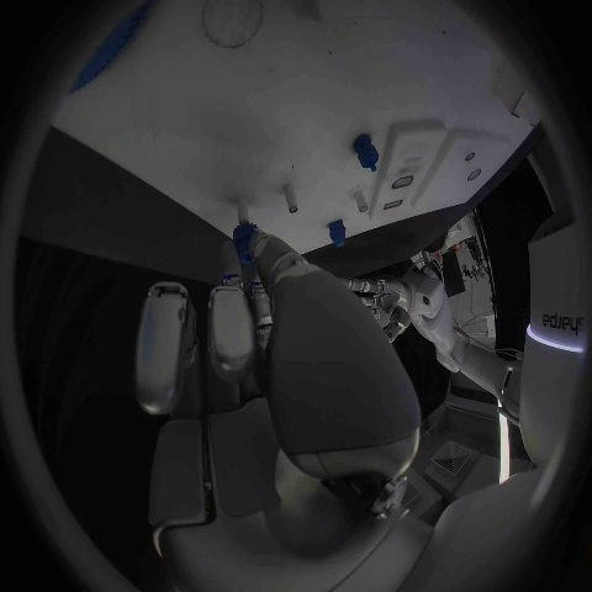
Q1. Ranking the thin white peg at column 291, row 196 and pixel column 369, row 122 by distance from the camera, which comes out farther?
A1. The thin white peg at column 291, row 196, by depth.

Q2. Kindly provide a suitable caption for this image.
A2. A robotic hand reaches towards a small blue piece on a pale surface fitted with pegs.

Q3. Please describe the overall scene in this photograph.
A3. The photograph is a dim, wide-angle view with a dark circular border, looking along a grey robotic hand towards a pale panel or tabletop. Several short pale pegs and small blue pieces are on the pale surface, and the fingers appear to be at one of the blue pieces. Further robotic parts, including another mechanical hand and a white body with a glowing strip, appear on the right.

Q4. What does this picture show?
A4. It shows a close, fisheye view of a grey robotic hand at the edge of a pale surface that holds pegs and small blue parts, with more robotic equipment to the right.

